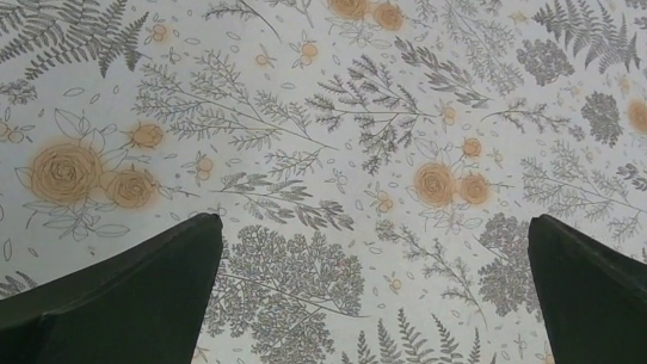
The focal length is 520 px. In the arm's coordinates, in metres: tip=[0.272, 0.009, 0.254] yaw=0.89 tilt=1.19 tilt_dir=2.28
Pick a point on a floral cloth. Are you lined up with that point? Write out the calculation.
Floral cloth: pixel (389, 87)
Spot straight below the gripper: (242, 273)
Error right in the image ≈ 0.115 m
Error up in the image ≈ 0.164 m
Image right, in the arm's axes = (cos(yaw), sin(yaw)) = (cos(0.89), sin(0.89)) = (0.629, 0.777)
Image up, in the arm's axes = (-sin(yaw), cos(yaw)) = (-0.777, 0.629)
Move = error right × image right + error up × image up = 0.115 × (0.629, 0.777) + 0.164 × (-0.777, 0.629) = (-0.055, 0.193) m
New position = tip + move = (0.272, 0.009) + (-0.055, 0.193) = (0.217, 0.202) m
Length of the move = √((-0.055)² + 0.193²) = 0.201 m
Lined up (within 0.02 m)? 0.201 ≥ 0.02, so no
